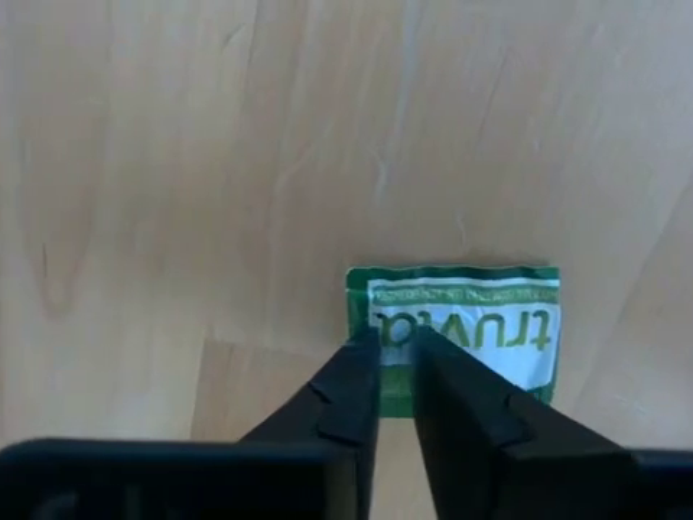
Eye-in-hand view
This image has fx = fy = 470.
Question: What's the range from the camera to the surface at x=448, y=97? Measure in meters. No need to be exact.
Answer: 0.10 m

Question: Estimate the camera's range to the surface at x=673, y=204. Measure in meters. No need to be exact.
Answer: 0.11 m

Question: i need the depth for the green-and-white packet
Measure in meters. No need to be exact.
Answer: 0.11 m

